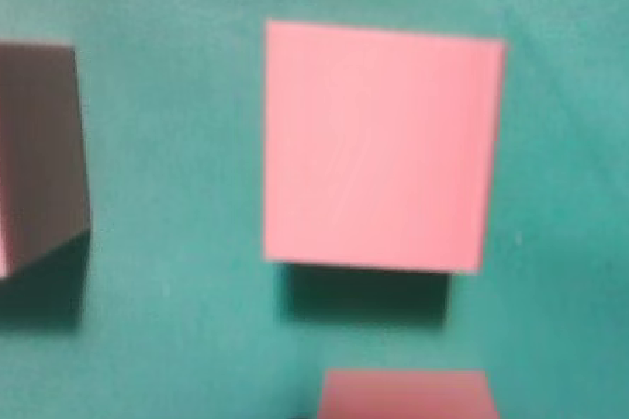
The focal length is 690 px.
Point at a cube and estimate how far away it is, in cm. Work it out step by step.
Pixel: (383, 115)
Endpoints: (367, 267), (386, 32)
Apparent size = sqrt((386 - 367)**2 + (267 - 32)**2) = 236 px
Actual size ~ 3.0 cm
Depth = focal length * actual size / apparent size = 690 * 3.0 / 236 = 8.8 cm
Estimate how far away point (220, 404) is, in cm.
13.0
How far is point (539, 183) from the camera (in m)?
0.121
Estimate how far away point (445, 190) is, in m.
0.091
